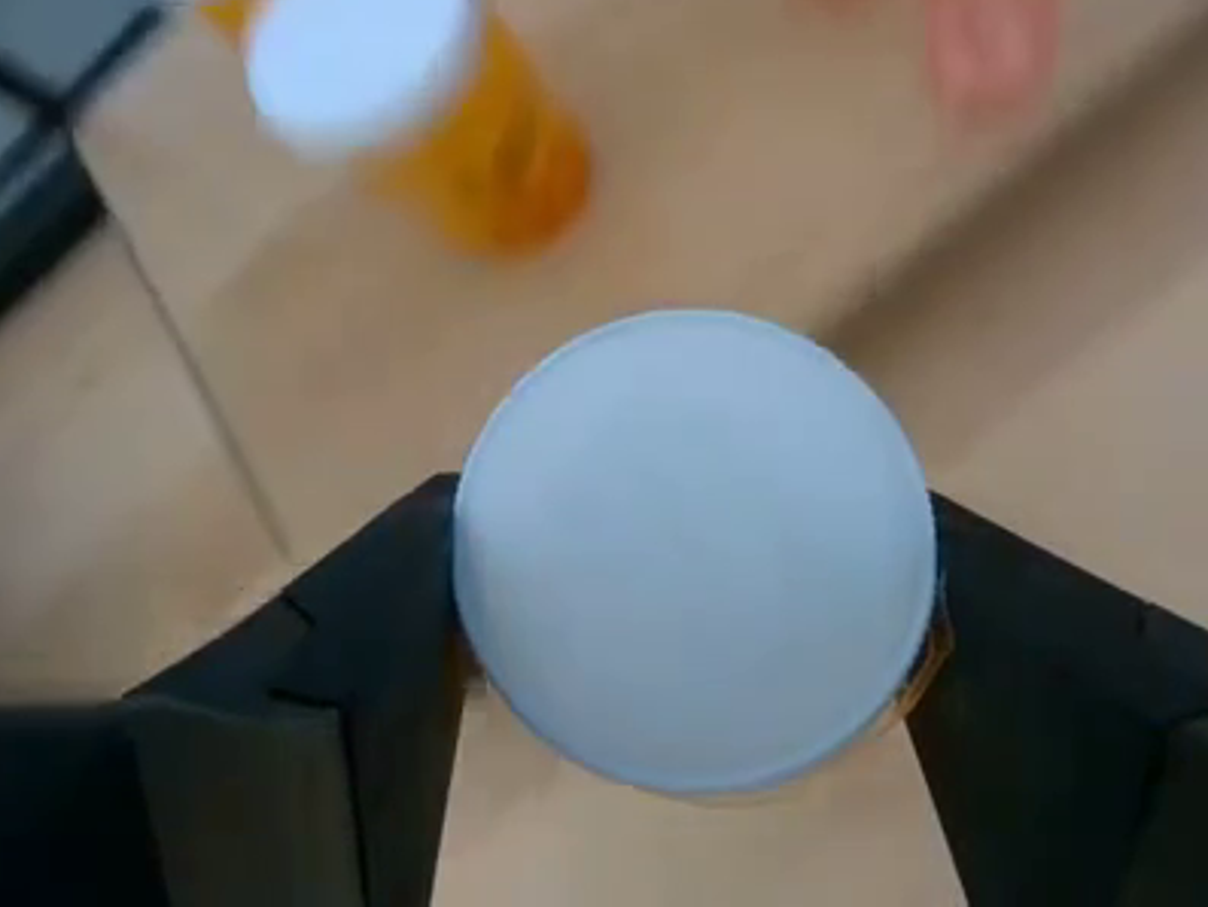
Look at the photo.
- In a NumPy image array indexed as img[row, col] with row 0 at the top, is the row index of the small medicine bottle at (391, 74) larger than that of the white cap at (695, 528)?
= no
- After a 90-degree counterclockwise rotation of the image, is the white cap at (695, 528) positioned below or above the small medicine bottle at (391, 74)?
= above
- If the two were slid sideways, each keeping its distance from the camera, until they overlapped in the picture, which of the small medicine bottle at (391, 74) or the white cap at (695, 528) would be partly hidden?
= the small medicine bottle
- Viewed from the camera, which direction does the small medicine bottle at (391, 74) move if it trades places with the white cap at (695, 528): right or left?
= right
